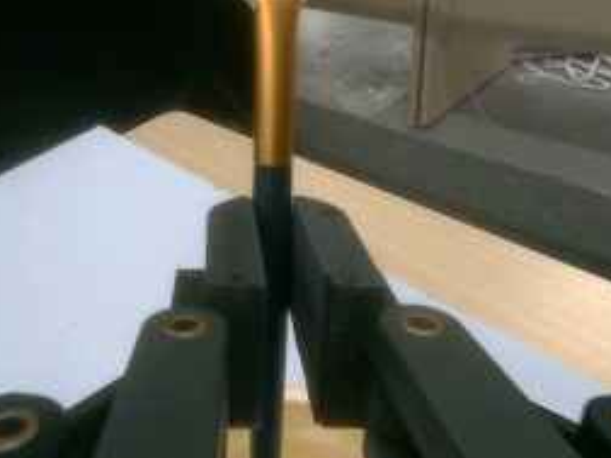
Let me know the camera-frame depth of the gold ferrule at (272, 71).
86 millimetres.

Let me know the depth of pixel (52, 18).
950 millimetres.

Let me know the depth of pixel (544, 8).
1409 millimetres.

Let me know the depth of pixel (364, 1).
1684 millimetres.

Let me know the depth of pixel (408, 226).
425 millimetres.

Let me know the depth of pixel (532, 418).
57 millimetres.

